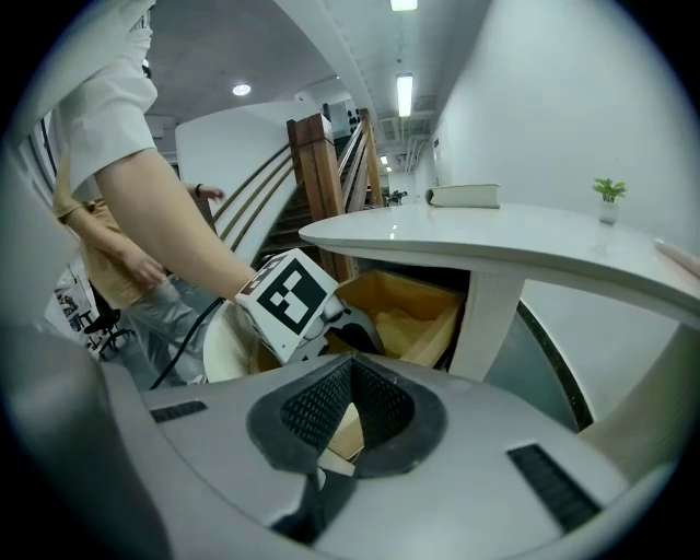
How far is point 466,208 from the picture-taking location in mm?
291

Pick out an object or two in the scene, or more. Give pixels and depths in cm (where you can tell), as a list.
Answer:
- small plant (607, 197)
- book (465, 197): 28.9 cm

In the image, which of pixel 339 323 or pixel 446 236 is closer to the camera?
pixel 446 236

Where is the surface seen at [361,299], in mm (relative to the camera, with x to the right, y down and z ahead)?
(16, 59, 362)

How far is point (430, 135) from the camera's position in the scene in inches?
112.54

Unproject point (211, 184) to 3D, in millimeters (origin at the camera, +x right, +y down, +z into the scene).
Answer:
(-1552, -965, 1333)

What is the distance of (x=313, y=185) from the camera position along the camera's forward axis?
81.6 centimetres

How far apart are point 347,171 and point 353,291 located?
146.6cm

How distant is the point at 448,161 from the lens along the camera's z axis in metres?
2.142

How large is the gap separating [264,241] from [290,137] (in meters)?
2.213

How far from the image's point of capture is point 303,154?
0.751 m

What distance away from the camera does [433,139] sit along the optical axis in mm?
2691

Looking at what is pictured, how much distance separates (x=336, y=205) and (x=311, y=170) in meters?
0.236

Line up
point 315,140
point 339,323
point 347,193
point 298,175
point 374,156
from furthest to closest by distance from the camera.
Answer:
point 298,175
point 374,156
point 347,193
point 315,140
point 339,323

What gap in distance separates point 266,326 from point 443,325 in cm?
20.8

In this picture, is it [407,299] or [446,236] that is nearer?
[446,236]

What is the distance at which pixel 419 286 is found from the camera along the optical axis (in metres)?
0.291

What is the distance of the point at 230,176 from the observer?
1.534 m
